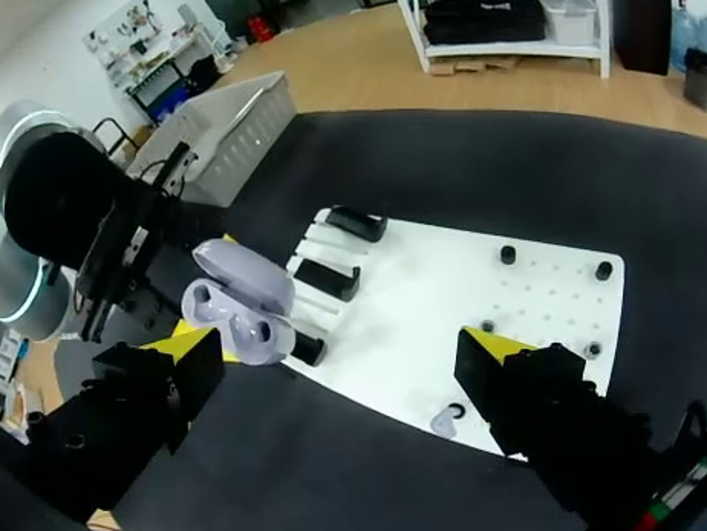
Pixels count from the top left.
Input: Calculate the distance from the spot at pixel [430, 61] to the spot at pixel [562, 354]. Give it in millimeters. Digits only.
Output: 2138
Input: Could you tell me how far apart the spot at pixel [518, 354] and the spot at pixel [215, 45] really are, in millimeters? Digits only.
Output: 4871
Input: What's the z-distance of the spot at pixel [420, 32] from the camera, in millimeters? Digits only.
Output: 1531
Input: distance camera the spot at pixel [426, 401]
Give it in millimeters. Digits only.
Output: 209
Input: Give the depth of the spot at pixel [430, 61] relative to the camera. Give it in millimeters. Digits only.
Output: 1713
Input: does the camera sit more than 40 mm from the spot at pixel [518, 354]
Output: yep
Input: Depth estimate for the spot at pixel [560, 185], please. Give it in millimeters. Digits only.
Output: 244
